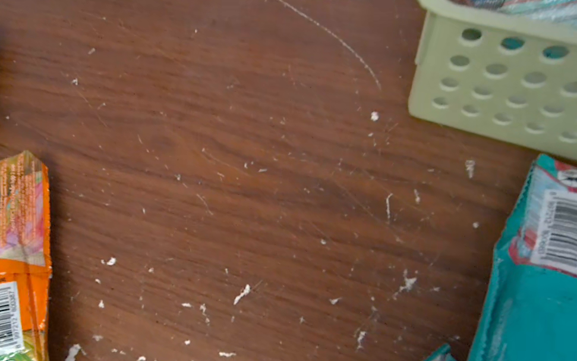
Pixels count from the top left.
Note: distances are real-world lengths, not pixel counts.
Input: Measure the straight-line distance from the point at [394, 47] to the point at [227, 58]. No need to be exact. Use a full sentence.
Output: Measured in 3D, the distance from the point at [394, 47] to the point at [227, 58] is 4 in.
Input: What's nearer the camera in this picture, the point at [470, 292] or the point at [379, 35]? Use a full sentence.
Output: Measured from the camera, the closer of the point at [470, 292] and the point at [379, 35] is the point at [470, 292].
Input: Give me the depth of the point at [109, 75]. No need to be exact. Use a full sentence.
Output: In this image, the depth of the point at [109, 75] is roughly 11 in.
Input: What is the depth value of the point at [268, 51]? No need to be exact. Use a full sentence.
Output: As far as I can tell, the point at [268, 51] is 11 in from the camera.
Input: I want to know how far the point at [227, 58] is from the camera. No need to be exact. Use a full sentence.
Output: The range from the camera to the point at [227, 58] is 11 in.
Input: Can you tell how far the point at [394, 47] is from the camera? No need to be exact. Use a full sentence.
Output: The camera sees the point at [394, 47] at a depth of 11 in.
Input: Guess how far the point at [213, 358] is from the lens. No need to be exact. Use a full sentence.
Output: In camera coordinates, the point at [213, 358] has a depth of 8 in.
